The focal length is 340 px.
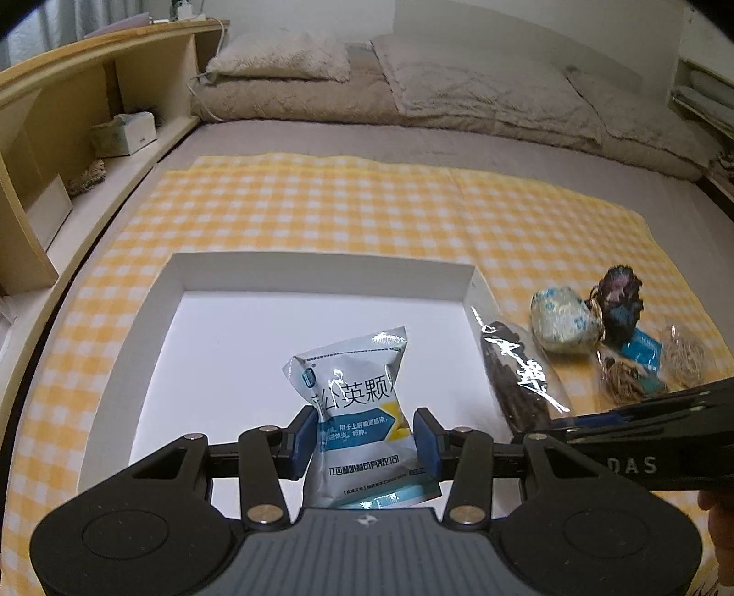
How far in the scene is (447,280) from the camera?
13.63 inches

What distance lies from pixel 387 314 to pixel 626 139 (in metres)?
1.188

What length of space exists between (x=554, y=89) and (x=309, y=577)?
1248 mm

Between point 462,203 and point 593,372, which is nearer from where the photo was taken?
point 593,372

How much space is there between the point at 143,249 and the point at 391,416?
0.402 m

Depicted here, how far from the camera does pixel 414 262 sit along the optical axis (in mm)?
331

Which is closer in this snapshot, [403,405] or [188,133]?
[403,405]

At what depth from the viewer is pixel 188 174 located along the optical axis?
50.2 centimetres

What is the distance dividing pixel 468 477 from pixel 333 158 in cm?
62.0

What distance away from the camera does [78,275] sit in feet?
1.079

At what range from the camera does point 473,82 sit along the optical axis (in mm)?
727

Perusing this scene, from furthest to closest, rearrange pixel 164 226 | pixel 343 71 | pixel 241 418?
pixel 343 71
pixel 164 226
pixel 241 418

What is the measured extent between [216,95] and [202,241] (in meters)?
0.585

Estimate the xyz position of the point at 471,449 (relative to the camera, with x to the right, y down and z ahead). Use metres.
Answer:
(0.029, 0.032, 0.088)

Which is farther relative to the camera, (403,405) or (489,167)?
(489,167)

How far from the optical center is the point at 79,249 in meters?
0.336

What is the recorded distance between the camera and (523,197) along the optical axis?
0.549 meters

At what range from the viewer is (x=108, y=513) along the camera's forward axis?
0.158 ft

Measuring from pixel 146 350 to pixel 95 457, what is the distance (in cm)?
11.1

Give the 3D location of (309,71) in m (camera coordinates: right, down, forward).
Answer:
(-0.147, -0.676, 0.680)

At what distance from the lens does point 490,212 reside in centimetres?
50.5

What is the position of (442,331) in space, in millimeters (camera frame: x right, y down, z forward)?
(75, -2, 333)

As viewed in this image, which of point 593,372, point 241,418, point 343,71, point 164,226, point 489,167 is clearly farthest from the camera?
point 343,71
